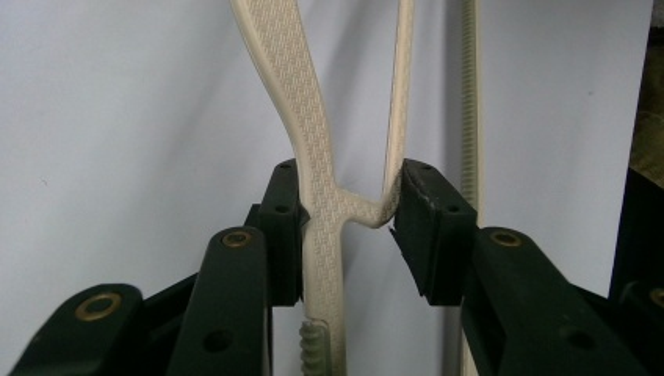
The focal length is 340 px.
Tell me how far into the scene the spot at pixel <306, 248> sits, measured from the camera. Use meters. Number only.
0.086
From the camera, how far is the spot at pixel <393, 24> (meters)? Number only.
0.163
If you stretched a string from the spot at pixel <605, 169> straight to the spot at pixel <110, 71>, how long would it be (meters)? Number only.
0.224
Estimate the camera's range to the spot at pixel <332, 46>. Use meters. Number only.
0.155
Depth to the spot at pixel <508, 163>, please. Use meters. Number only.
0.153
